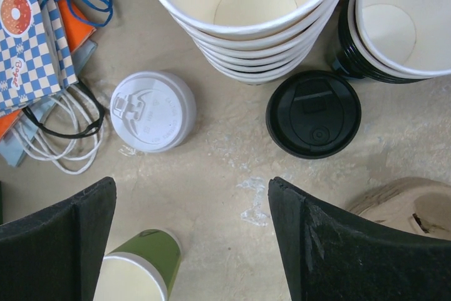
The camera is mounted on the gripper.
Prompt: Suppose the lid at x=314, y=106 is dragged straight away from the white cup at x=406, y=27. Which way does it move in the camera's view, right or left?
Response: left

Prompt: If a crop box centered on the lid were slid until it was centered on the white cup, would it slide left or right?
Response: right

